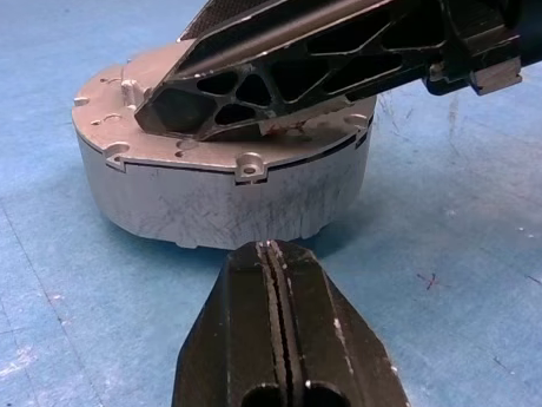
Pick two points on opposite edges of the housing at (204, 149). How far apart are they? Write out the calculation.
Physical size ≈ 9.2 cm
Edges: (72, 108), (354, 197)
Apparent size = √((354 - 72)² + (197 - 108)²) = 296 px
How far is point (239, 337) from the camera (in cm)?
6.7
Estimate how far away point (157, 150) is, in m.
0.127
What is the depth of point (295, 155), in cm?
12.3
